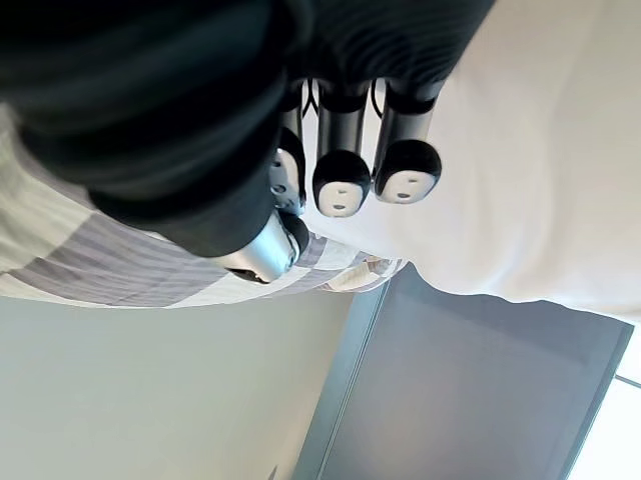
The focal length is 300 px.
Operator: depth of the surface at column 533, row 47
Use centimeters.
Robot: 16.7 cm.
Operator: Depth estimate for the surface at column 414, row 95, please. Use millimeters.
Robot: 96 mm.
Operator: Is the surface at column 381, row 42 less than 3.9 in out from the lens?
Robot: Yep.
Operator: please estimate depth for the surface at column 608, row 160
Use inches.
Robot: 7.4 in.
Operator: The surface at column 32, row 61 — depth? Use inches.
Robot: 1.6 in.
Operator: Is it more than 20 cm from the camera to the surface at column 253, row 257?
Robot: Nope.
